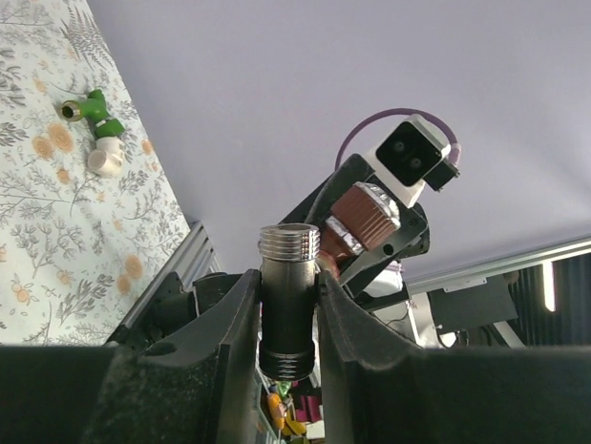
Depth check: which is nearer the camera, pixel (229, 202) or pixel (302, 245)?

pixel (302, 245)

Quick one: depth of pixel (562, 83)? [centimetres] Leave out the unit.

69.9

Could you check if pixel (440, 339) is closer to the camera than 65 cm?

No

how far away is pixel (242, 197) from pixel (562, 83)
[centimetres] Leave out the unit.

67.0

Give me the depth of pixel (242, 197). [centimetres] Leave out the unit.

83.1

